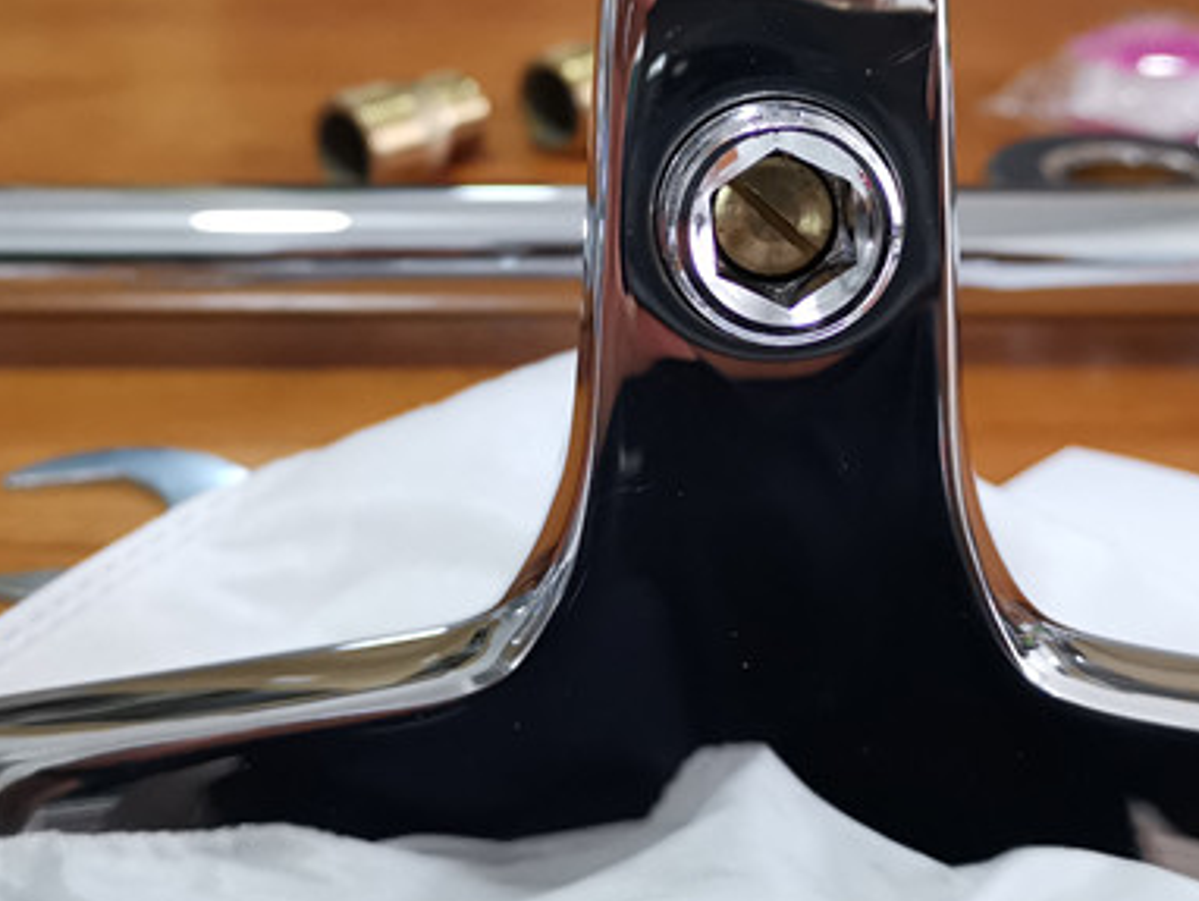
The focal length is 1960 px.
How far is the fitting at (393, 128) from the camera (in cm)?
50.0
